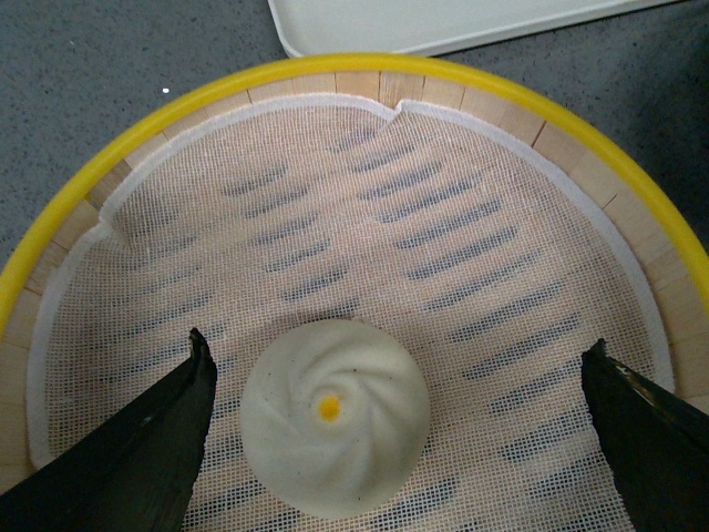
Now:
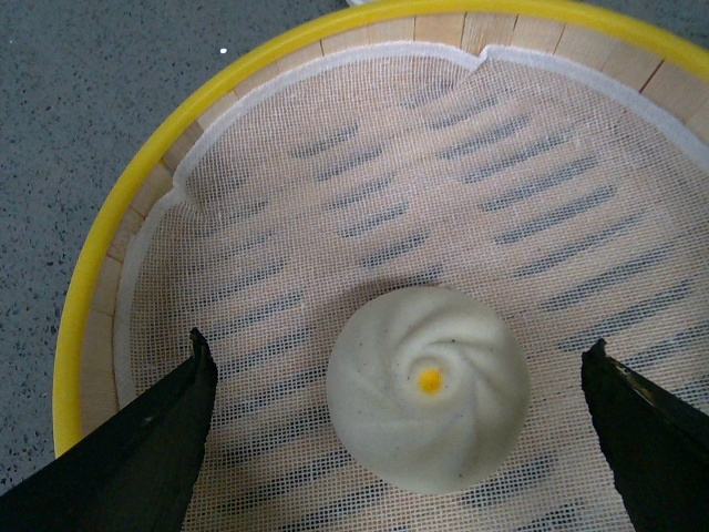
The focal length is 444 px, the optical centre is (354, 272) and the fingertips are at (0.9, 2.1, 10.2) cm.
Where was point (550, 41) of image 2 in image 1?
[454, 99]
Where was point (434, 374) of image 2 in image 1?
[333, 402]
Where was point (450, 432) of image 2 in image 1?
[347, 457]
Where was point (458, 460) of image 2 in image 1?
[356, 483]
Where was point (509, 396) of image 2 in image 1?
[405, 421]
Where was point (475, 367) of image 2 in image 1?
[373, 394]
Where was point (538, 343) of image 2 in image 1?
[445, 371]
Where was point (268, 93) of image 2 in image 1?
[198, 135]
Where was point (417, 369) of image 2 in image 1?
[318, 397]
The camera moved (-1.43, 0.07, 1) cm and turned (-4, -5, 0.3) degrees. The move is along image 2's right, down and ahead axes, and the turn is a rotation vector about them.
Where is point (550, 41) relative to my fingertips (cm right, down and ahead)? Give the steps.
In image 1: (454, 99)
Lens distortion: small
Corrected for the turn = (454, 99) rotated by (4, 5, -0.3) degrees = (498, 57)
Shift in x = 498 − 550 = -52 px
Pixels from centre = 498 − 354 = 144 px
Depth = (focal length × move right − pixels from centre × move ahead) / shift = (444 × (-1.43) − 144 × 1) / (-52) = (-634.92 − 144) / (-52) = -778.92 / (-52) = 15.0 cm
Right of the camera = (x − centre x) × depth / focal length = (550 − 354) × 15.0 / 444 = 6.6 cm
Down from the camera = (y − centre y) × depth / focal length = (41 − 272) × 15.0 / 444 = -7.8 cm
Offset = (right, down, depth) − fingertips = (6.6, -7.8, 15.0) − (0.9, 2.1, 10.2) = (5.7, -9.9, 4.8) cm
Would the fingertips close on that exact spot? no
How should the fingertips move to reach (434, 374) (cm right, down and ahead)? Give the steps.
In image 1: (333, 402)
Lens distortion: small
Corrected for the turn = (333, 402) rotated by (4, 5, -0.3) degrees = (372, 369)
Shift in x = 372 − 434 = -62 px
Pixels from centre = 372 − 354 = 18 px
Depth = (focal length × move right − pixels from centre × move ahead) / shift = (444 × (-1.43) − 18 × 1) / (-62) = (-634.92 − 18) / (-62) = -652.92 / (-62) = 10.5 cm
Right of the camera = (x − centre x) × depth / focal length = (434 − 354) × 10.5 / 444 = 1.9 cm
Down from the camera = (y − centre y) × depth / focal length = (374 − 272) × 10.5 / 444 = 2.4 cm
Offset = (right, down, depth) − fingertips = (1.9, 2.4, 10.5) − (0.9, 2.1, 10.2) = (1.0, 0.3, 0.3) cm
Would the fingertips close on that exact spot? yes
